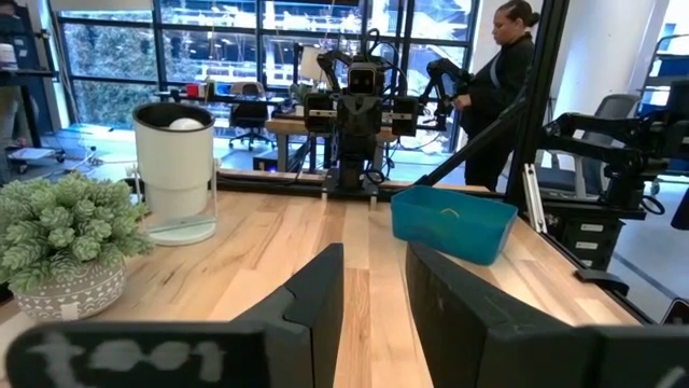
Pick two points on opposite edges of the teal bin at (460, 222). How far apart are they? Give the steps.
Actual span ~ 18.0 cm
Opposite edges: (392, 202), (506, 238)
Apparent span = sqrt((506 - 392)**2 + (238 - 202)**2) = 120 px
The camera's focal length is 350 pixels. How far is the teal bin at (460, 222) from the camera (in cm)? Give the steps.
Depth = focal length * actual span / apparent span = 350 * 18.0 / 120 = 52.5 cm
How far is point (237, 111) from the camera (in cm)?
403.7
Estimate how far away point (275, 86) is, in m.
4.168
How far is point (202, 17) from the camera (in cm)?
396.5
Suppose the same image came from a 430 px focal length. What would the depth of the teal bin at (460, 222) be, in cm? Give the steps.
Depth = focal length * actual span / apparent span = 430 * 18.0 / 120 = 64.5 cm
